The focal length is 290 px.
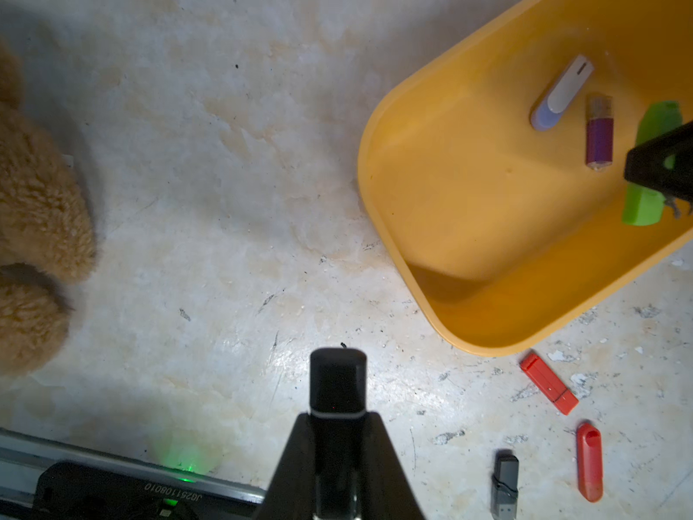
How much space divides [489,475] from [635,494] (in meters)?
0.139

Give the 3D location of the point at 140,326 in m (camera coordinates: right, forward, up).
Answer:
(-0.160, 0.226, -0.048)

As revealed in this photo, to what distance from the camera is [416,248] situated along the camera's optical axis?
0.232m

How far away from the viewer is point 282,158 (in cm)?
22.4

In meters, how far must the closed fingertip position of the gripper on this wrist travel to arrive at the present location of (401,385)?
0.161

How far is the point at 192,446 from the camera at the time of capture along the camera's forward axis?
23.6cm

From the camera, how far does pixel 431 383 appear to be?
0.800ft

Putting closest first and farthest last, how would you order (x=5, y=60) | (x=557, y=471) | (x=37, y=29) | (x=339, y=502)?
1. (x=339, y=502)
2. (x=5, y=60)
3. (x=37, y=29)
4. (x=557, y=471)

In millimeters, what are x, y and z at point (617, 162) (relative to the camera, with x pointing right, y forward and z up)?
(220, 236, 74)

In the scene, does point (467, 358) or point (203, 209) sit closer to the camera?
point (203, 209)

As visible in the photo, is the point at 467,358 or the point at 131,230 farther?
the point at 467,358

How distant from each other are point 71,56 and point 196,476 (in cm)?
31.5

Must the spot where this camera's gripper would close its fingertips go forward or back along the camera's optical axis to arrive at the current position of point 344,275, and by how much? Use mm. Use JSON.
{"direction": "forward", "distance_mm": 138}

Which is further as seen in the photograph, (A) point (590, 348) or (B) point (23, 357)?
(A) point (590, 348)

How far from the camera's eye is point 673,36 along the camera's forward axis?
0.187m

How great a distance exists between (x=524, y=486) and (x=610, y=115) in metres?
0.297

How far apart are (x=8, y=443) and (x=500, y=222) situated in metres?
0.421

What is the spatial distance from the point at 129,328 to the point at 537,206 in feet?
1.099

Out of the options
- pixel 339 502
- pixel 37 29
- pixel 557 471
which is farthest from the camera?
pixel 557 471

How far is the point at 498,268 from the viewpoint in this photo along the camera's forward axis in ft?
0.776

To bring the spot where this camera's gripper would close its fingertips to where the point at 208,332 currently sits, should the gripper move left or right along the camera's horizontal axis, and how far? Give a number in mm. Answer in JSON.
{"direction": "left", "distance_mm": 109}

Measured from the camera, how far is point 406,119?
0.722 ft

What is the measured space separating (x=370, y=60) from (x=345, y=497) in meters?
0.250

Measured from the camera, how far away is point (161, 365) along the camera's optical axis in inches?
9.02

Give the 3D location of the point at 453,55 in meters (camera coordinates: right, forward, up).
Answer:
(0.059, 0.161, 0.106)

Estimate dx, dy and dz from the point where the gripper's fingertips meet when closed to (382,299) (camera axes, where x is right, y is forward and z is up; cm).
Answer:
(2.9, 14.1, 2.1)

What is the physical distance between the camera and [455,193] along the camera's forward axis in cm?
23.1
